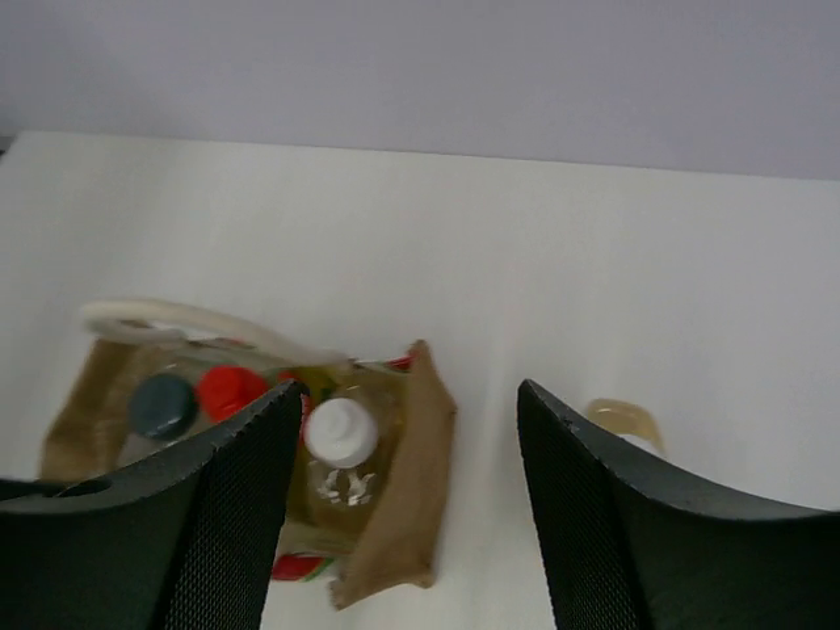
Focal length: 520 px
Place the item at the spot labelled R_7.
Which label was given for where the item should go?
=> The item should go to the spot labelled R_7.
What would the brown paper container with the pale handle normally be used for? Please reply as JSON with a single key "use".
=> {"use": "carrying groceries or other items"}
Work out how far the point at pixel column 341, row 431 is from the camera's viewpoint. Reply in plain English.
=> From where the picture was taken, the point at pixel column 341, row 431 is about 24.1 centimetres away.
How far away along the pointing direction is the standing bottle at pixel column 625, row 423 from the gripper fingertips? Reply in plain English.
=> The forward offset of the standing bottle at pixel column 625, row 423 from the gripper's fingertips along the approach axis is 4.2 centimetres.
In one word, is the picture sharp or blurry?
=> Blurry
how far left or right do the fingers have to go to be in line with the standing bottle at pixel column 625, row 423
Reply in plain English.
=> The horizontal offset in the image from the tool tip to the standing bottle at pixel column 625, row 423 is 10.5 centimetres right.
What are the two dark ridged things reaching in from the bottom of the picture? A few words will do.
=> The gripper's fingers
